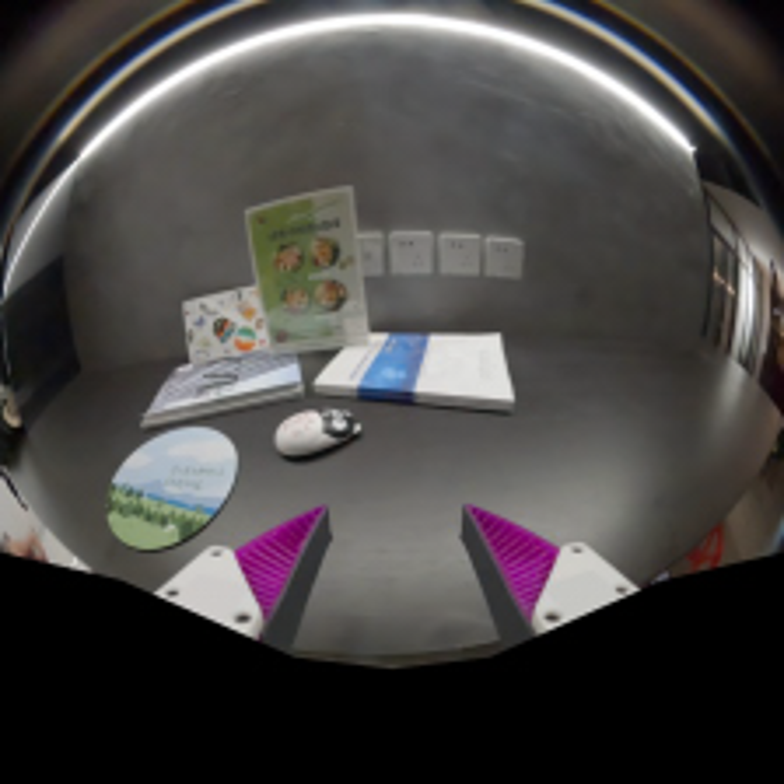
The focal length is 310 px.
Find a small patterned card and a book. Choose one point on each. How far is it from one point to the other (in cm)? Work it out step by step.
Small patterned card: pixel (222, 323), depth ≈ 60.2 cm
Book: pixel (460, 372), depth ≈ 47.9 cm
Difference in the image plane ≈ 50.6 cm
Depth difference = 60.2 - 47.9 = 12.3 cm
Total distance = sqrt(difference in the image plane^2 + depth difference^2) = sqrt(50.6^2 + 12.3^2) = 52.1 cm
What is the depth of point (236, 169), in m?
0.466
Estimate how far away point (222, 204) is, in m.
0.505
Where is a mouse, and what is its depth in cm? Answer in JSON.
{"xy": [302, 435], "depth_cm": 34.1}
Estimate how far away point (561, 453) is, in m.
0.331
